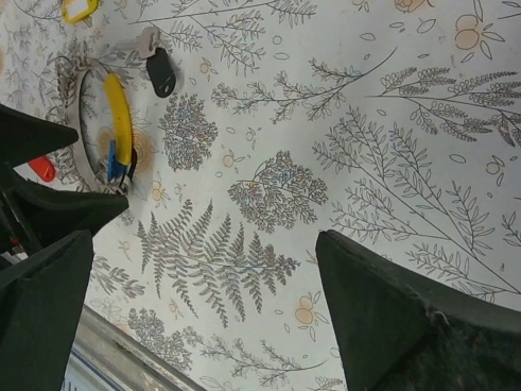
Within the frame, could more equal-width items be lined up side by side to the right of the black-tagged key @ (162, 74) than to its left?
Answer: Yes.
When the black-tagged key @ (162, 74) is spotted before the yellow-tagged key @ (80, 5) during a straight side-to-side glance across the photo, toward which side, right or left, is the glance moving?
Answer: Left.
